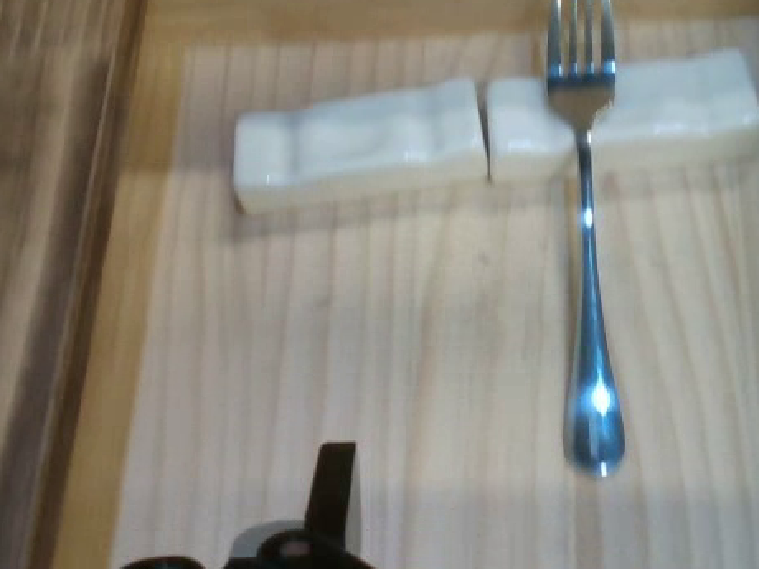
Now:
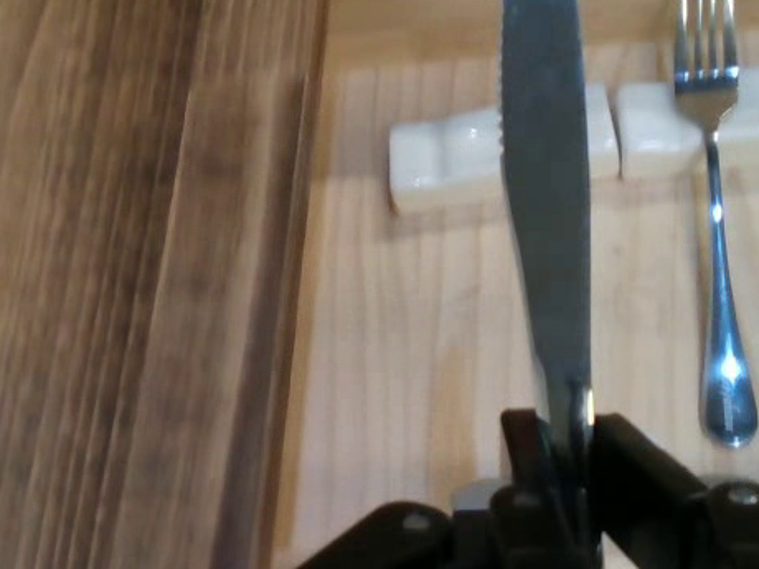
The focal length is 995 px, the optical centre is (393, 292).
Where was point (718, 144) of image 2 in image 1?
[591, 146]
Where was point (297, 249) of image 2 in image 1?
[94, 255]
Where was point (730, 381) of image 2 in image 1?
[597, 406]
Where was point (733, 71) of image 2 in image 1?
[610, 67]
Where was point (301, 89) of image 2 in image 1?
[105, 72]
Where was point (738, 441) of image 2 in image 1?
[605, 469]
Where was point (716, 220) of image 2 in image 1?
[587, 228]
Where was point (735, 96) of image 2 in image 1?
[611, 94]
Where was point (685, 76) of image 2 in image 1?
[559, 71]
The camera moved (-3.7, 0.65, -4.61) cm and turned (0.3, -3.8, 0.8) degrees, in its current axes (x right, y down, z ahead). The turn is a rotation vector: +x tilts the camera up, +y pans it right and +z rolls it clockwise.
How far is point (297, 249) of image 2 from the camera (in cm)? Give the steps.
Match in image 1: (94, 255)
Lens distortion: small
Corrected for the turn = (94, 255) rotated by (-0.3, 3.8, -0.8) degrees = (164, 264)
Parallax in x = 164 - 297 = -133 px
Pixels from centre = 164 - 393 = -229 px
Depth = (focal length * move right - pixels from centre * move ahead) / parallax = (995 * (-3.7) - (-229) * (-4.61)) / (-133) = (-3681.5 - 1055.69) / (-133) = -4737.19 / (-133) = 35.6 cm
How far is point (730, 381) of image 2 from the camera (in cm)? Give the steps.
Match in image 1: (597, 406)
Lens distortion: small
Corrected for the turn = (597, 406) rotated by (-0.3, 3.8, -0.8) degrees = (669, 410)
Parallax in x = 669 - 730 = -61 px
Pixels from centre = 669 - 393 = 276 px
Depth = (focal length * move right - pixels from centre * move ahead) / parallax = (995 * (-3.7) - 276 * (-4.61)) / (-61) = (-3681.5 - (-1272.36)) / (-61) = -2409.14 / (-61) = 39.5 cm
